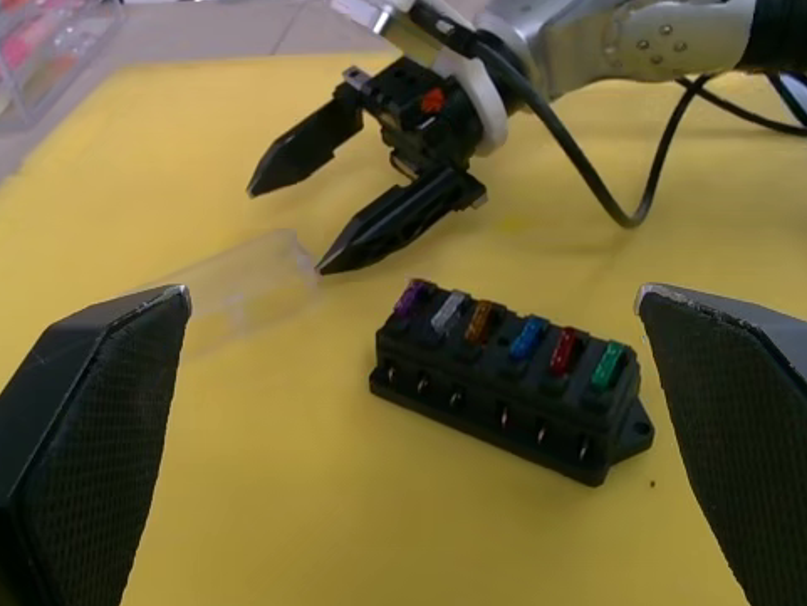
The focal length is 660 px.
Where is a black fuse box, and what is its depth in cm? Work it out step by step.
Location: (542, 390)
Edges: (386, 321), (653, 435)
Size in pixels = sqrt((653 - 386)^2 + (435 - 321)^2) = 290 px
Physical size ≈ 10.1 cm
Distance = focal length * physical size / size in pixels = 660 * 10.1 / 290 = 23.0 cm
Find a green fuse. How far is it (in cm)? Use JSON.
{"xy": [606, 371], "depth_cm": 21.3}
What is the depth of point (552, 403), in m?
0.21
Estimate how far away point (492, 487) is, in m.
0.22
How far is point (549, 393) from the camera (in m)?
0.21
